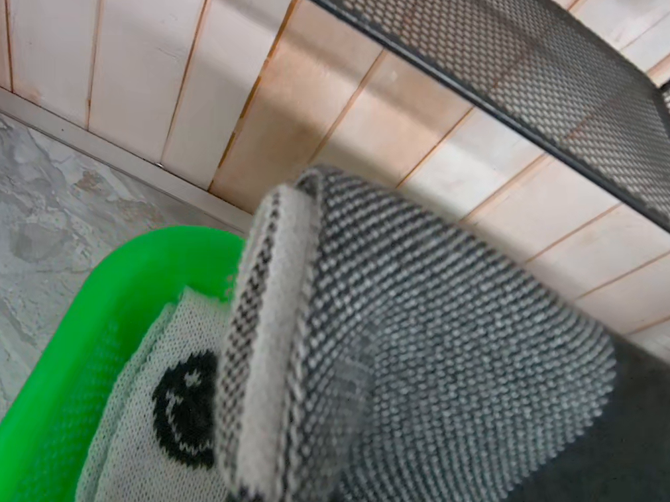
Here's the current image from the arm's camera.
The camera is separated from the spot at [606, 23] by 26.1 cm.
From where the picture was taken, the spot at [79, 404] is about 20.8 cm away.
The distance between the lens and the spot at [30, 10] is 29.2 cm.
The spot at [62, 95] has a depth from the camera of 34.3 cm.
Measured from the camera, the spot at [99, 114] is 35.3 cm away.
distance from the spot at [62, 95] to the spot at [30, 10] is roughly 6.6 cm
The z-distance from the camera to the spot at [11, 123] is 31.9 cm.
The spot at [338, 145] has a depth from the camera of 34.8 cm.
